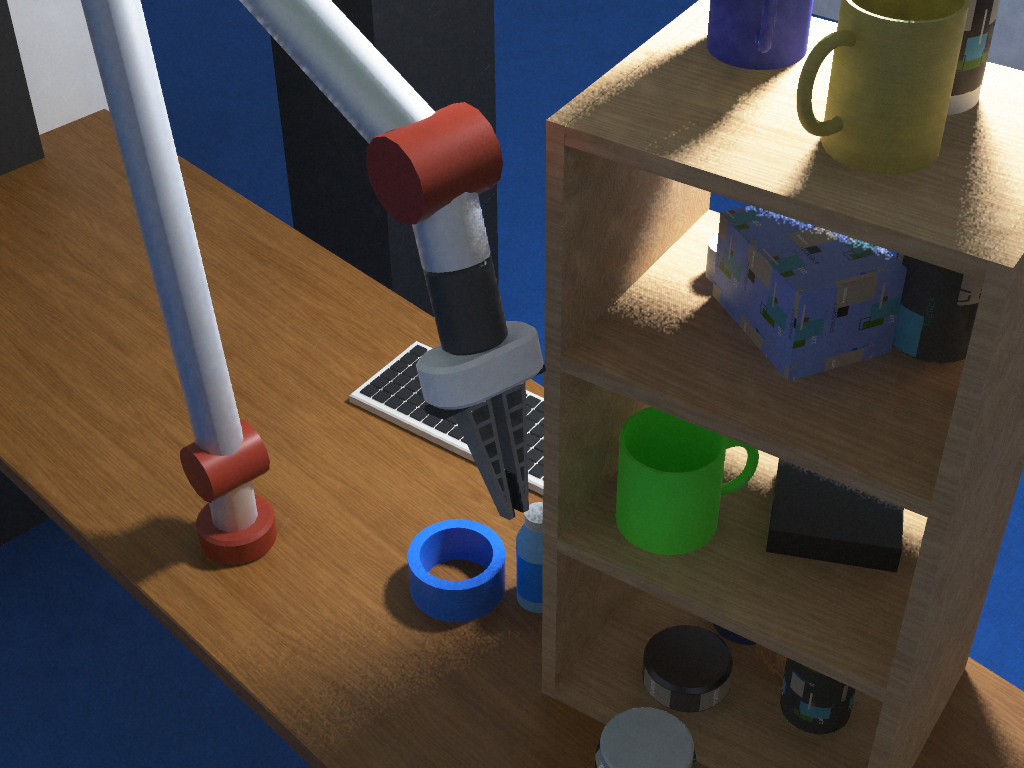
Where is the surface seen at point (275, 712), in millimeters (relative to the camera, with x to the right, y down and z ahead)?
(-228, 317, 1423)

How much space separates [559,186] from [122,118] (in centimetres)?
44.7

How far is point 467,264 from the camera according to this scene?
3.295ft

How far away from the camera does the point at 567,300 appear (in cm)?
113.8

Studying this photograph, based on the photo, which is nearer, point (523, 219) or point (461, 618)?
point (461, 618)

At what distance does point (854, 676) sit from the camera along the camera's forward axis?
117.5cm

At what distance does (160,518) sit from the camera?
1.629 m

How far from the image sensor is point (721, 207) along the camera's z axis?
3.329 metres

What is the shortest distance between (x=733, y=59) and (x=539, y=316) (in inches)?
75.88

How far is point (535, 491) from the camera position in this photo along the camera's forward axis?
1.654 m

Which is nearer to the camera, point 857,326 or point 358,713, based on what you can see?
point 857,326

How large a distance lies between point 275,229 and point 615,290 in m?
0.968

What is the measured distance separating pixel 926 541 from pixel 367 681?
61.8cm

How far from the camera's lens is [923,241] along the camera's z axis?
92.1 centimetres

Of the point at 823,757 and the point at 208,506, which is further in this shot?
the point at 208,506

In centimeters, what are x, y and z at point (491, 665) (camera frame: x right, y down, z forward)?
(-2.0, 28.0, 146.6)

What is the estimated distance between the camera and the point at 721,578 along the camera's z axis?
4.120 ft
